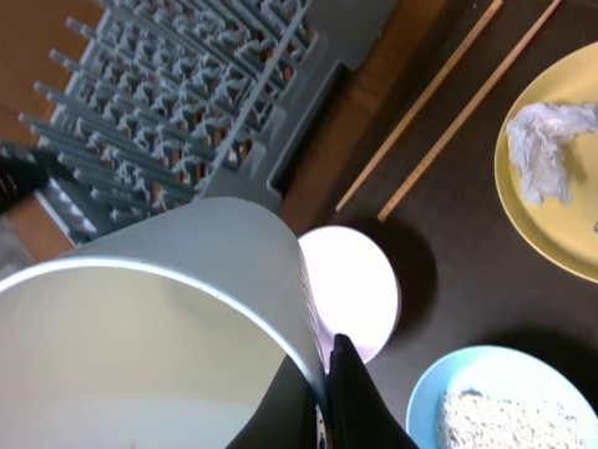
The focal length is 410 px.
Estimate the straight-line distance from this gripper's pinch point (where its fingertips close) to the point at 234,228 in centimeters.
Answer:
4.4

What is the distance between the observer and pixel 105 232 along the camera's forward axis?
0.506 m

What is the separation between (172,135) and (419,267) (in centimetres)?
36.7

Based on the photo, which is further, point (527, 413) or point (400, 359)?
point (400, 359)

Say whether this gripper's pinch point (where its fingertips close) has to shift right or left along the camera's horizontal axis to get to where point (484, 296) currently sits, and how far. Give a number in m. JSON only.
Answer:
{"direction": "right", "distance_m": 0.145}

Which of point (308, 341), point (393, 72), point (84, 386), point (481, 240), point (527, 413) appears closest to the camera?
point (308, 341)

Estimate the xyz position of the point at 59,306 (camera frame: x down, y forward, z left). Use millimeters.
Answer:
(21, 108, 63)

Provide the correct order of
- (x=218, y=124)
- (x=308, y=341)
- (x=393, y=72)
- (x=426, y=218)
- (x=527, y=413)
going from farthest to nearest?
(x=218, y=124)
(x=393, y=72)
(x=426, y=218)
(x=527, y=413)
(x=308, y=341)

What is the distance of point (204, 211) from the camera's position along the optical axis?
123 millimetres

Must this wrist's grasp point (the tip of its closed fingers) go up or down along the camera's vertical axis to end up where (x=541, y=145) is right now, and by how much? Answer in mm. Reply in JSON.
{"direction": "up", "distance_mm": 93}

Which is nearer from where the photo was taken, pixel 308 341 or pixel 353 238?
pixel 308 341

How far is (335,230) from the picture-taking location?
1.145 feet

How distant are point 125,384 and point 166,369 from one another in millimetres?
13

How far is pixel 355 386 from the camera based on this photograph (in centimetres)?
7.0

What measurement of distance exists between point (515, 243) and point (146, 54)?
56.7 cm

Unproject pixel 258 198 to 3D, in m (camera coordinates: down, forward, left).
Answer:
(-0.027, 0.421, 0.041)

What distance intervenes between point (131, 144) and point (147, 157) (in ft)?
0.172

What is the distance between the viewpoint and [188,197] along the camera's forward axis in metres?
0.498

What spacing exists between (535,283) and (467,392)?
0.098 m

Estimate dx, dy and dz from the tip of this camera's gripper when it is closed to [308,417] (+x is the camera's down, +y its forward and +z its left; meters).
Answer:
(-0.003, -0.030, 0.002)

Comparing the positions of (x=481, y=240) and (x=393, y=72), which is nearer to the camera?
(x=481, y=240)

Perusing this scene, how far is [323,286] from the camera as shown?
0.387m

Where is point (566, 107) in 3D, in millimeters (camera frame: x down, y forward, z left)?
(-85, 283, -194)

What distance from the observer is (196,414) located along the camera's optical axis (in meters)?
0.127

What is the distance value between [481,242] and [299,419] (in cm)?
30.4

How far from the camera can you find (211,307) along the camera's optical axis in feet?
0.498

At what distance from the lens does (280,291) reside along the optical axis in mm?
93
